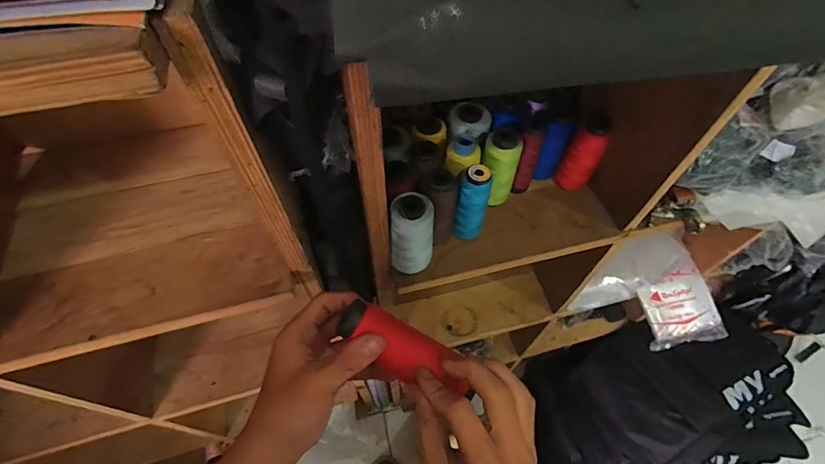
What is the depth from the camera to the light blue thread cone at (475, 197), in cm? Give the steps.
Edges: (479, 163), (465, 240)
Actual size parallel to the image plane ≈ 9.5 cm
Apparent size = sqrt((479 - 465)^2 + (240 - 163)^2) = 78 px
Focal length ≈ 380 px
Depth = focal length * actual size / apparent size = 380 * 9.5 / 78 = 46.3 cm
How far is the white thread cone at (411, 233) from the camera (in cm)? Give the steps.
Edges: (411, 191), (411, 274)
Actual size parallel to the image plane ≈ 9.7 cm
Apparent size = 274 - 191 = 83 px
Depth = focal length * actual size / apparent size = 380 * 9.7 / 83 = 44.4 cm
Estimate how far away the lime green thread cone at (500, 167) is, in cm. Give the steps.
Edges: (509, 127), (488, 205)
Actual size parallel to the image plane ≈ 10.7 cm
Apparent size = sqrt((509 - 488)^2 + (205 - 127)^2) = 81 px
Depth = focal length * actual size / apparent size = 380 * 10.7 / 81 = 50.2 cm
